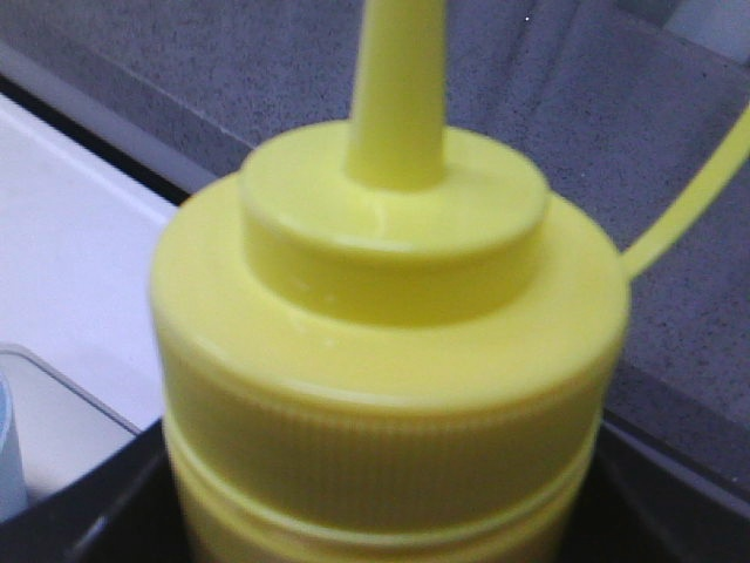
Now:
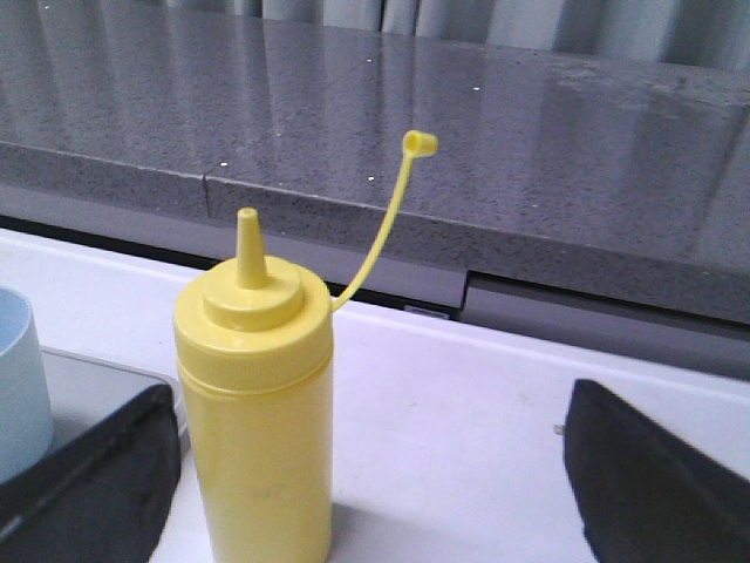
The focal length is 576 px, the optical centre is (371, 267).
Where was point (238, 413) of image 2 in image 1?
out of view
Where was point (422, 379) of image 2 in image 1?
hidden
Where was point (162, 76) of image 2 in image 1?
out of view
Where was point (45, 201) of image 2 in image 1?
[102, 113]
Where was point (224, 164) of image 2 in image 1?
hidden
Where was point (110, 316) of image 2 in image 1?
[138, 300]
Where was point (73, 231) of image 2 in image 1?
[126, 156]
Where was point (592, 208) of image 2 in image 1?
out of view
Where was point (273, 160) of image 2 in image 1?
hidden
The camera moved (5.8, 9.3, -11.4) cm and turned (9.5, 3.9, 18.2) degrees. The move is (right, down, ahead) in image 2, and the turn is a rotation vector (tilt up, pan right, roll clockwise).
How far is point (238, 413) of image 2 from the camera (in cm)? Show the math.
In image 1: out of view, so can't triangulate
Depth by eye ≈ 21.3 cm
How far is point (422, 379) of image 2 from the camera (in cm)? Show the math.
In image 1: hidden, so can't triangulate
Depth by eye ≈ 42.4 cm
